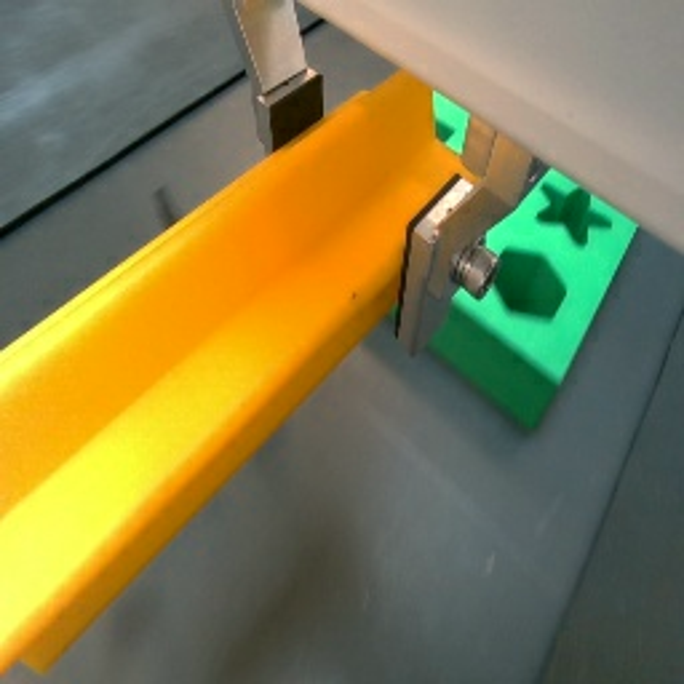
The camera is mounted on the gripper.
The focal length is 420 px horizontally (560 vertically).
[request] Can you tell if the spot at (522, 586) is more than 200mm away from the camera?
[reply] yes
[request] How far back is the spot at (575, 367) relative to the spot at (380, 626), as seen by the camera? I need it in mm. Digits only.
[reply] 78
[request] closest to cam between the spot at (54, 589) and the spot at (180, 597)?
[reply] spot at (54, 589)
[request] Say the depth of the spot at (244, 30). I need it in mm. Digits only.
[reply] 139
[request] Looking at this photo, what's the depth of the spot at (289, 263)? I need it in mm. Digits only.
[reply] 137
